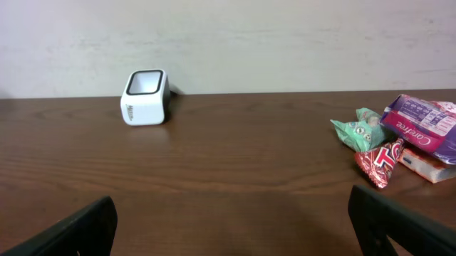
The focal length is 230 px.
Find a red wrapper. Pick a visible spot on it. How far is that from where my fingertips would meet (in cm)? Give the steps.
Where the fingertips would meet: pixel (225, 211), depth ≈ 9.5 cm
Red wrapper: pixel (382, 163), depth ≈ 30.7 cm
Ahead = object depth - fingertip depth = 30.7 - 9.5 = 21.2 cm
Right of the fingertips ≈ 21.0 cm
Down from the fingertips ≈ 1.4 cm
Distance = √(ahead² + right² + down²) = √(21.2² + 21.0² + 1.4²) = 29.9 cm
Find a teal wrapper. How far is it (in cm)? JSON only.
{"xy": [362, 128], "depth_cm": 37.2}
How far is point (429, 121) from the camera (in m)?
0.30
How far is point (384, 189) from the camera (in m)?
0.31
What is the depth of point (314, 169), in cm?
35.4
